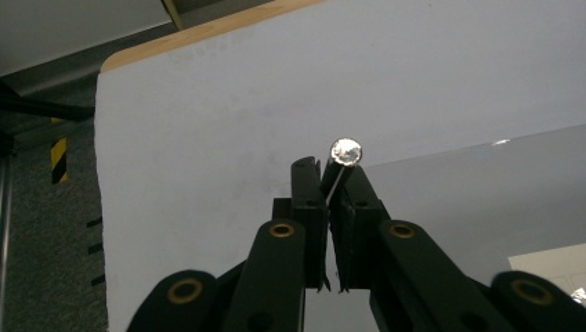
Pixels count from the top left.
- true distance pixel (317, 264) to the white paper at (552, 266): 7 inches.
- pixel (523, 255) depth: 7 inches.
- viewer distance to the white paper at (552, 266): 7 inches.
